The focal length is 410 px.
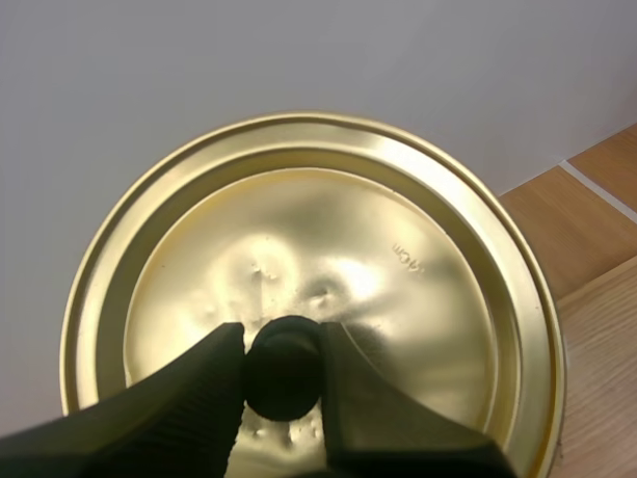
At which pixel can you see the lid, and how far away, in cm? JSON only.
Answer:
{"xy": [328, 260], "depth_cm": 15.2}

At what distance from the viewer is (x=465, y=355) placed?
0.465 ft

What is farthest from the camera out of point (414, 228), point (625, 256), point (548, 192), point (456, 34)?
point (548, 192)

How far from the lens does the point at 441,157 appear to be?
143 millimetres

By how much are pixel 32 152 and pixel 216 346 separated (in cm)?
20.8

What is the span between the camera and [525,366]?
133 mm

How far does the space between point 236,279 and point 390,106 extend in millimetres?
233

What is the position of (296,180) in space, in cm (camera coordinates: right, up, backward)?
(-0.8, 2.3, -15.8)

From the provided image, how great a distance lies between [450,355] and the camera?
142 millimetres

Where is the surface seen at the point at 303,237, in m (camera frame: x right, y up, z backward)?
(-0.006, 0.001, -0.155)

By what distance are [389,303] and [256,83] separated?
185 millimetres

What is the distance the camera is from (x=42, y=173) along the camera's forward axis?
0.806 ft

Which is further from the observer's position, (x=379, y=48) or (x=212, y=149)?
(x=379, y=48)

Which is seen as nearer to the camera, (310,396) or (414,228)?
(310,396)

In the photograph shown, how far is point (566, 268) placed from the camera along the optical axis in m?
0.444

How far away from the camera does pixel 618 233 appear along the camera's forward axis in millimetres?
454

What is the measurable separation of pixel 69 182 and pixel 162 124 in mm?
70

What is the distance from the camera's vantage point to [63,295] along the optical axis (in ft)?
1.059
